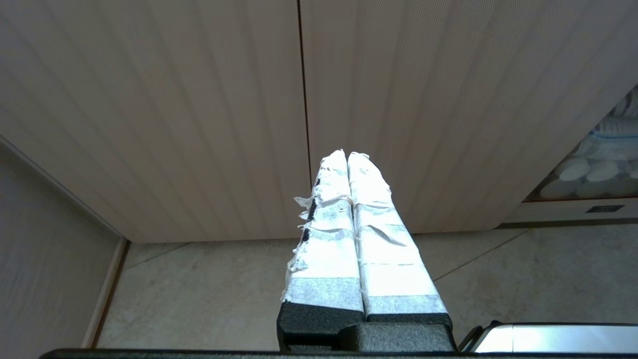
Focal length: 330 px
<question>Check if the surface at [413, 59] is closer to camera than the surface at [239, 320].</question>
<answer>yes</answer>
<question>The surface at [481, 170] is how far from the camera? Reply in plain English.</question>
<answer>The surface at [481, 170] appears at a camera distance of 56.1 centimeters.</answer>
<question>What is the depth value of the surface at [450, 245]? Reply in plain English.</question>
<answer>The distance from the camera to the surface at [450, 245] is 80.5 centimeters.</answer>
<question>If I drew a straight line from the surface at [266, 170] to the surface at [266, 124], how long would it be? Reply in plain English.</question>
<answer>The direct distance between the surface at [266, 170] and the surface at [266, 124] works out to 10.9 centimeters.</answer>
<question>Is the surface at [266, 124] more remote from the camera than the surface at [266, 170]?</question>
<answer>no</answer>
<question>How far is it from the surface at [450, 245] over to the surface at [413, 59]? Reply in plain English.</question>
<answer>Going straight from the surface at [450, 245] to the surface at [413, 59] covers 57.2 centimeters.</answer>
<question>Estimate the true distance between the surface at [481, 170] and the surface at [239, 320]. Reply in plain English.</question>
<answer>A straight line from the surface at [481, 170] to the surface at [239, 320] would be 58.2 centimeters long.</answer>
